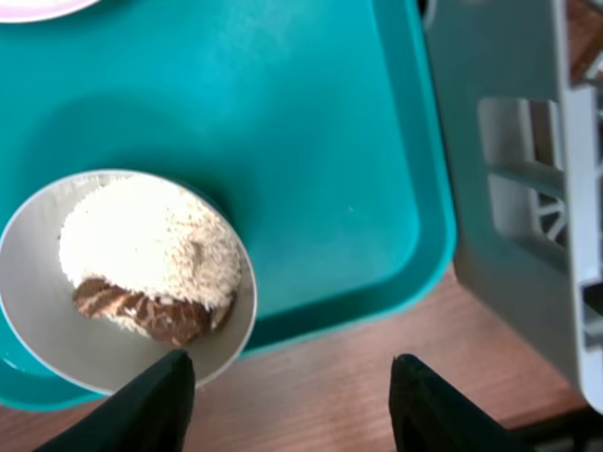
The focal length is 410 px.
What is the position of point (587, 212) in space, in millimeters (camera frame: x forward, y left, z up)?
(130, -90, 4)

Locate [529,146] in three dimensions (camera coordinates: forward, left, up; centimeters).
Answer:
(15.2, -8.4, 2.9)

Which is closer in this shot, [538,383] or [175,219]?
[175,219]

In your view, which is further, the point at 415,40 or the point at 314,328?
the point at 314,328

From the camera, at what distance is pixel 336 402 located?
0.275m

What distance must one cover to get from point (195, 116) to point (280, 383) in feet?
0.577

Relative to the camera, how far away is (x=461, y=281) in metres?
0.245

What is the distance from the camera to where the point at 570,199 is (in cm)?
12.9

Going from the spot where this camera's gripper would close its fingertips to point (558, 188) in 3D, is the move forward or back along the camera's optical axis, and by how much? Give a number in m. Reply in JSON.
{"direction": "forward", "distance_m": 0.040}

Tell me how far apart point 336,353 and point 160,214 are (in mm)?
140

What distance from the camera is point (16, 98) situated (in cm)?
19.9

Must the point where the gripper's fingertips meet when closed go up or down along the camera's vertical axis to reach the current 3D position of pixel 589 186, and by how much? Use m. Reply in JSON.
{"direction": "up", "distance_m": 0.046}

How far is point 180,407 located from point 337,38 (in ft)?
0.585

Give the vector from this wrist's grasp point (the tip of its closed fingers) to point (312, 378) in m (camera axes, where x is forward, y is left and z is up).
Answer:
(0.173, -0.010, -0.066)

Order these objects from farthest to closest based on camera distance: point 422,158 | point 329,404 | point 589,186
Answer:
point 329,404 > point 422,158 > point 589,186

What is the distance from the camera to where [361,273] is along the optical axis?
24.3cm

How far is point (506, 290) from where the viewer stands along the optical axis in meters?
0.191

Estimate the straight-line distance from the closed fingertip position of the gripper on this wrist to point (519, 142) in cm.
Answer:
12.3

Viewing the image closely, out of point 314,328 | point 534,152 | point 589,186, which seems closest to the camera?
point 589,186

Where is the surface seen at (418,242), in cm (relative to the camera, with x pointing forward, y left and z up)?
(23.7, -6.8, -1.0)

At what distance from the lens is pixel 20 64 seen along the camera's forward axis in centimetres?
19.4

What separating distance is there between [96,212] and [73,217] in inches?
0.50

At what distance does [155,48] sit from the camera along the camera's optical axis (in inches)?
7.71

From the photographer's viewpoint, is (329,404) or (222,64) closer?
(222,64)

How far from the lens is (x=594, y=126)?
0.120 m

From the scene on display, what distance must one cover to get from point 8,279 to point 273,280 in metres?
0.132

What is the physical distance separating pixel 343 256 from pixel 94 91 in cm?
15.8
